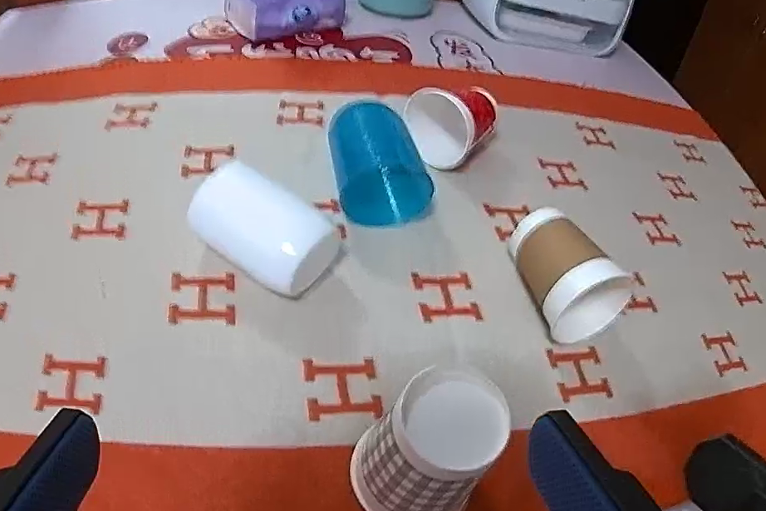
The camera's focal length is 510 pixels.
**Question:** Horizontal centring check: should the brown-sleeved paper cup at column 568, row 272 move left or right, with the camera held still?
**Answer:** Left.

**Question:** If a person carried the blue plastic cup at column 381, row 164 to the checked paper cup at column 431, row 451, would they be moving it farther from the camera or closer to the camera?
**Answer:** Closer.

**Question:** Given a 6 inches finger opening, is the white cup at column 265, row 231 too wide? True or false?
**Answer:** False.

